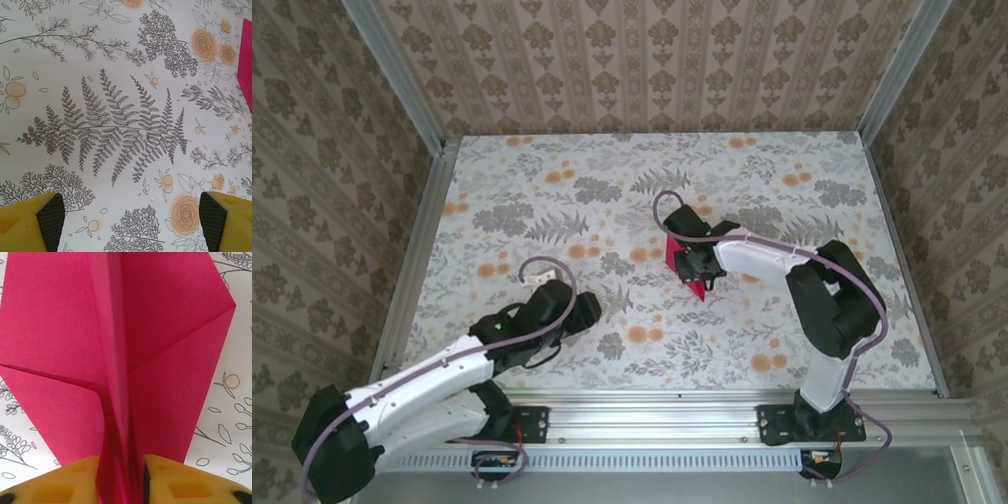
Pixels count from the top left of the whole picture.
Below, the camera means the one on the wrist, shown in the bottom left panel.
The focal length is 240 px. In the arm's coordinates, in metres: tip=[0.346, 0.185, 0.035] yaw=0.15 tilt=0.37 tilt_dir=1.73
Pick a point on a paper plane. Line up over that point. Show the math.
Paper plane: at (118, 338)
Going straight down, the gripper lands at: (122, 462)
Error right in the image ≈ -0.002 m
Error up in the image ≈ 0.050 m
Image right, in the arm's axes = (cos(yaw), sin(yaw)) = (cos(0.15), sin(0.15)) = (0.989, 0.149)
Image up, in the arm's axes = (-sin(yaw), cos(yaw)) = (-0.149, 0.989)
Move = error right * image right + error up * image up = -0.002 * (0.989, 0.149) + 0.050 * (-0.149, 0.989) = (-0.009, 0.049) m
Target = tip + move = (0.346, 0.185) + (-0.009, 0.049) = (0.337, 0.234) m
Distance to move = sqrt((-0.009)^2 + 0.049^2) = 0.050 m
Lined up already (within 0.02 m)? 0.050 >= 0.02, so no
